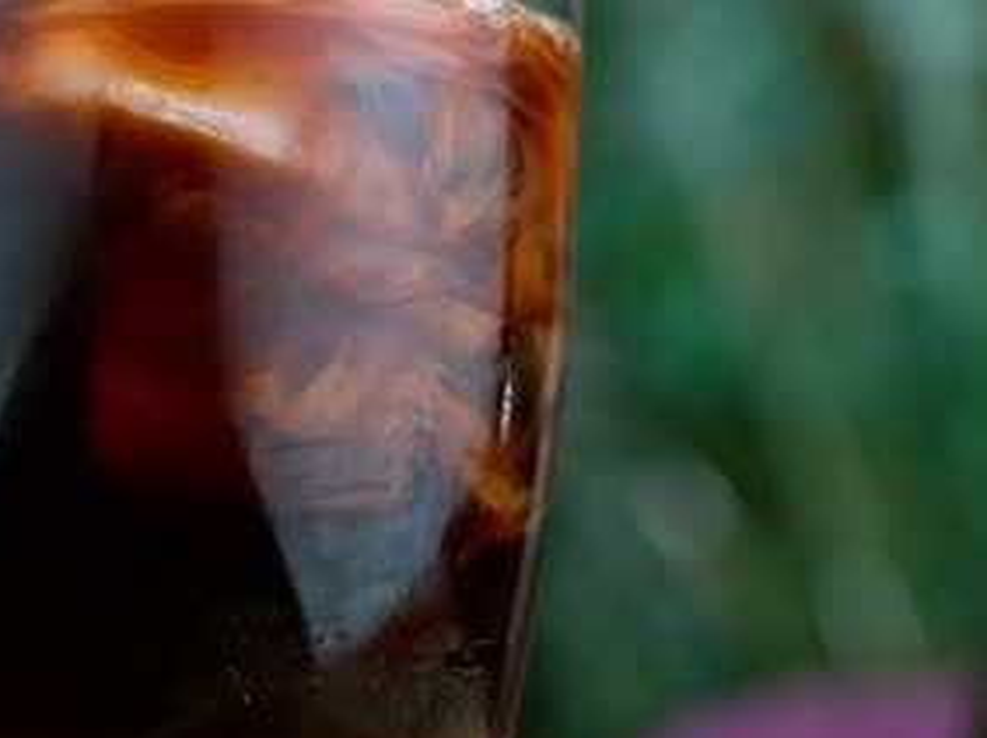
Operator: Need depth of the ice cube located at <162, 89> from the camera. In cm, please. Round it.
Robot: 32
